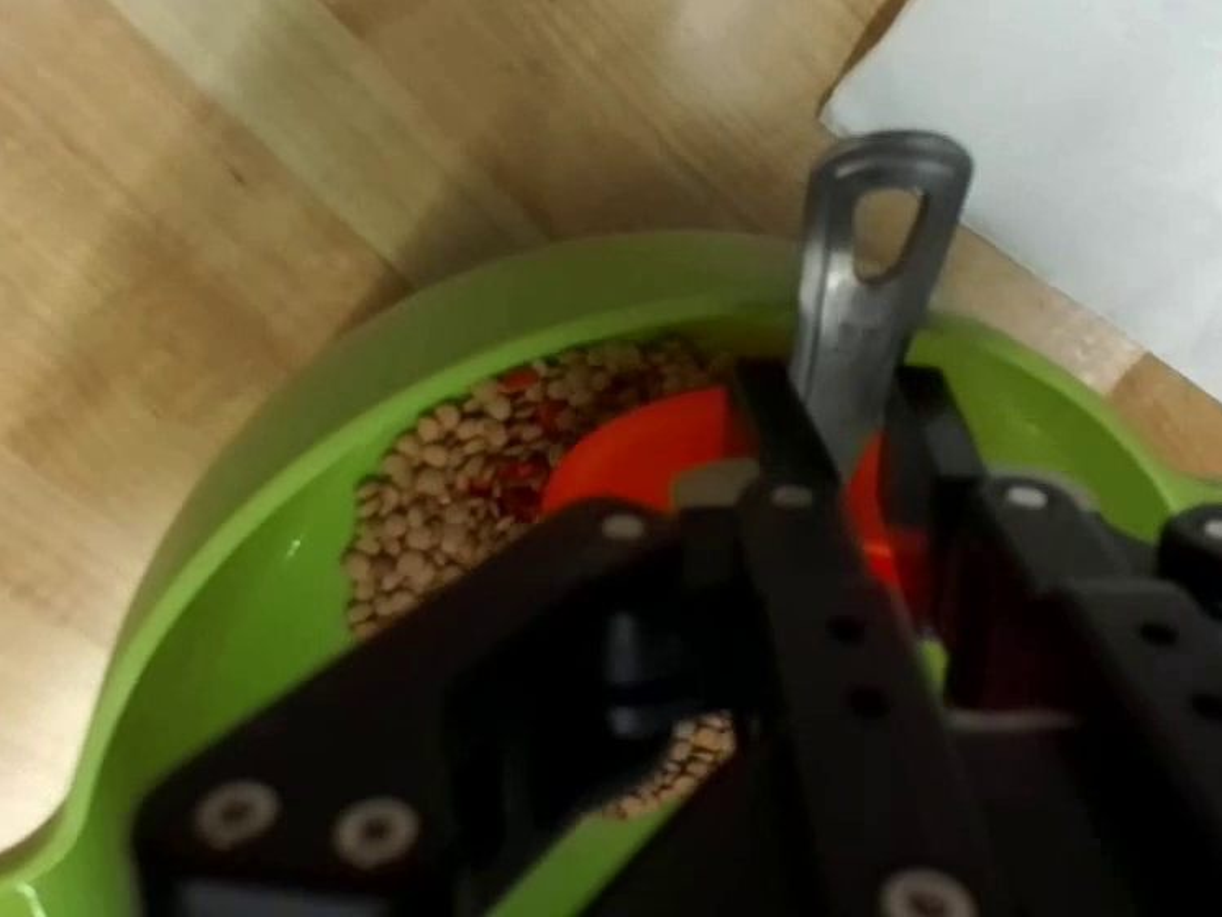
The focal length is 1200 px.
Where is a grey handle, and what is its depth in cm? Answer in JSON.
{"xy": [861, 292], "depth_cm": 15.2}
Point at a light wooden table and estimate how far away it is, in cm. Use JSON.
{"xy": [237, 66], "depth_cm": 21.8}
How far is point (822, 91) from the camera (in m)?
0.244
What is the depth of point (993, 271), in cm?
26.9
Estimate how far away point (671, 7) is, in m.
0.231
